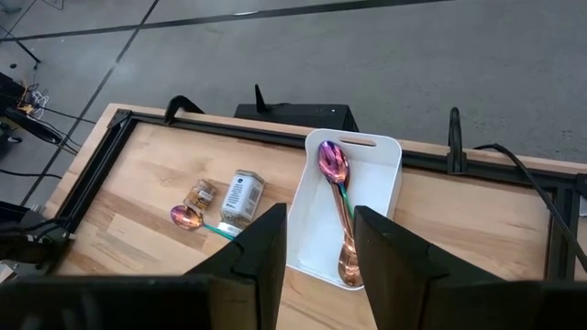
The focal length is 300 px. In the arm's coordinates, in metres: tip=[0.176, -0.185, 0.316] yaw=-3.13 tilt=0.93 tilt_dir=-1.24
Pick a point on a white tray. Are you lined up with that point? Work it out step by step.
White tray: pixel (315, 227)
Going straight down, the gripper lands at: (403, 299)
Offset right in the image ≈ -0.113 m
Offset up in the image ≈ 0.104 m
Image right, in the arm's axes = (cos(yaw), sin(yaw)) = (cos(-3.13), sin(-3.13)) = (-1.000, -0.012)
Image up, in the arm's axes = (-sin(yaw), cos(yaw)) = (0.012, -1.000)
Move = offset right × image right + offset up × image up = -0.113 × (-1.000, -0.012) + 0.104 × (0.012, -1.000) = (0.114, -0.103) m
Goal = tip + move = (0.176, -0.185) + (0.114, -0.103) = (0.290, -0.288) m
Length of the move = √(0.114² + (-0.103)²) = 0.154 m
Lined up (within 0.02 m)? 0.154 ≥ 0.02, so no
